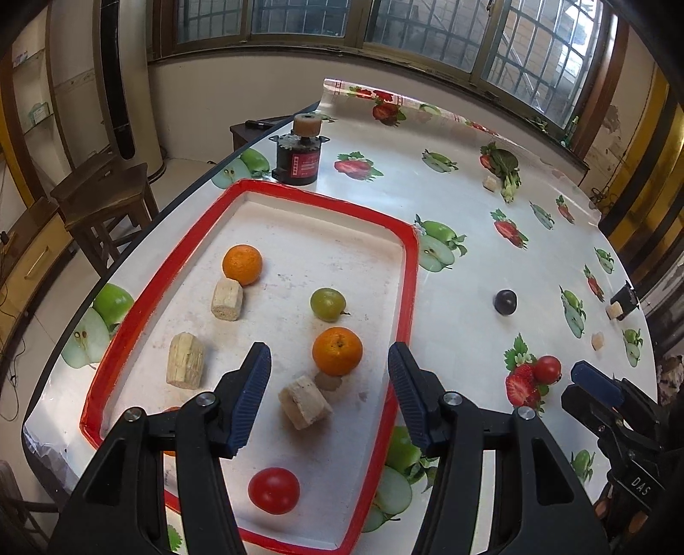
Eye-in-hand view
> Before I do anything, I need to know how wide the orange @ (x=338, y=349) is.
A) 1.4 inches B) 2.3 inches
A)
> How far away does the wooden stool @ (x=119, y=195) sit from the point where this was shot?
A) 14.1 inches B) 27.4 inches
B)
